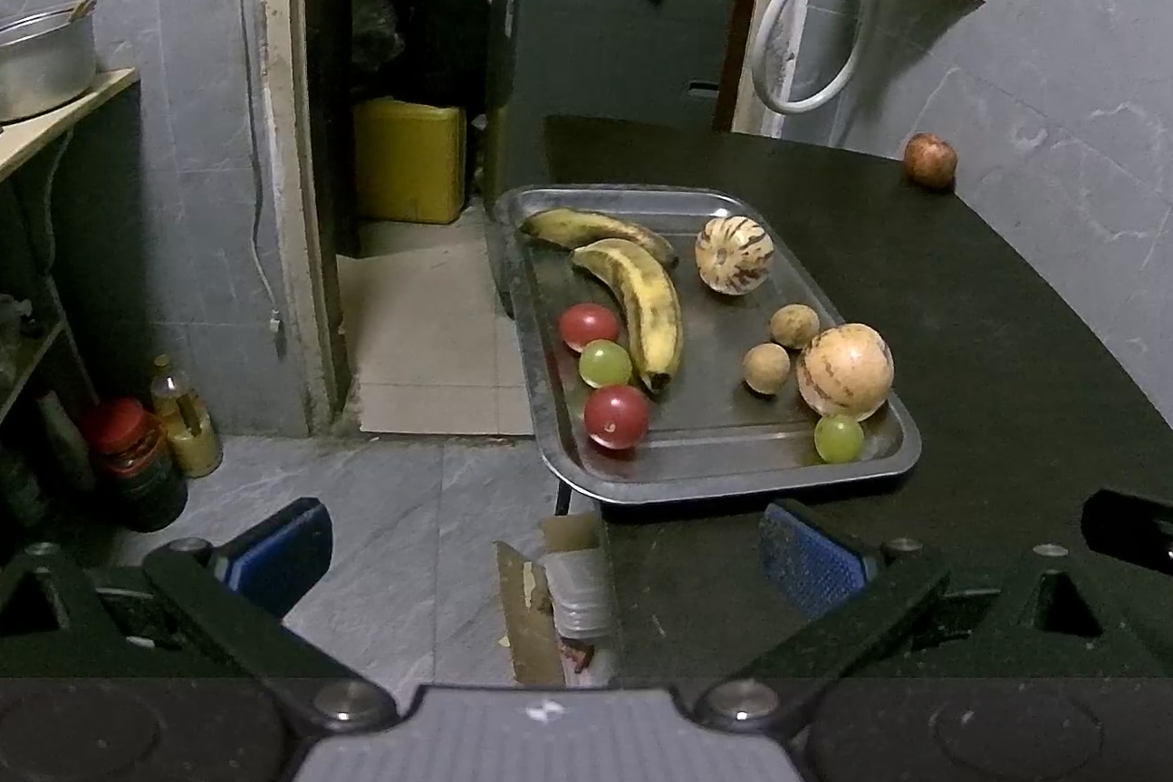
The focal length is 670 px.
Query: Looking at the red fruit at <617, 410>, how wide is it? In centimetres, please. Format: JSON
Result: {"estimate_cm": 2.9}
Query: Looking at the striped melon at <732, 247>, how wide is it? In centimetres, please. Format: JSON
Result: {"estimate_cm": 4.9}
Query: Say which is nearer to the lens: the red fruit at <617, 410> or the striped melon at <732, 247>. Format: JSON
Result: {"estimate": "red fruit"}
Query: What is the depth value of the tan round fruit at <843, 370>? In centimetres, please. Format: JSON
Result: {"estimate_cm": 31.3}
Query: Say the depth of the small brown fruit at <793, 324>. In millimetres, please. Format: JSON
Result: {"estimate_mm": 378}
